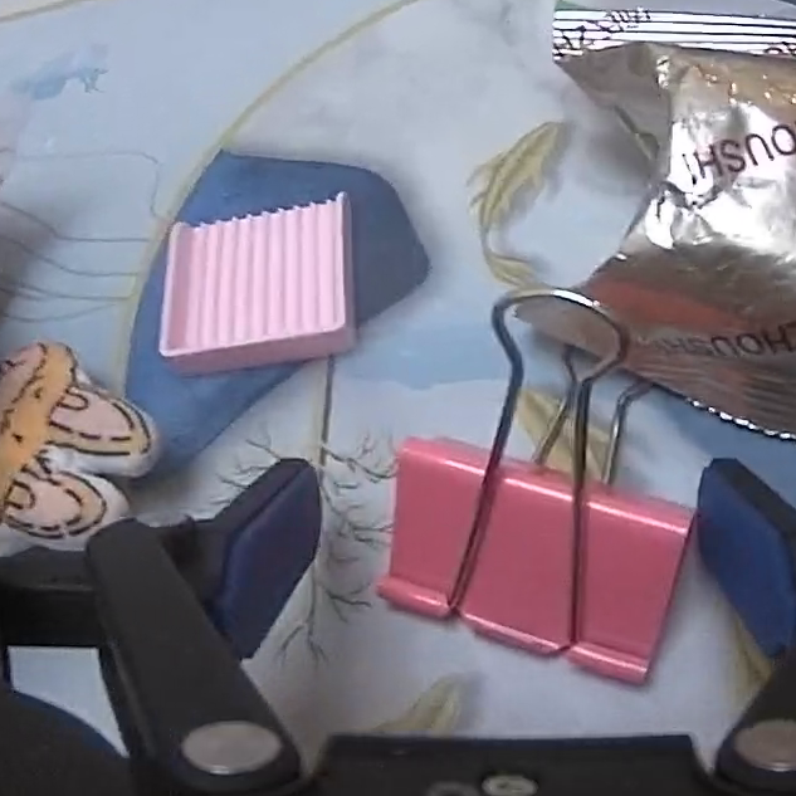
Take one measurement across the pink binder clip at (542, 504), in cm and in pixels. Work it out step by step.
Physical size ≈ 6.5 cm
Opposite edges: (498, 639), (606, 310)
Size in pixels = √((606 - 498)² + (639 - 310)²) = 346 px
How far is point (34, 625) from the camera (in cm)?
8.2
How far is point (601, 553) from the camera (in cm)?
14.6
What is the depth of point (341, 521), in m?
0.177
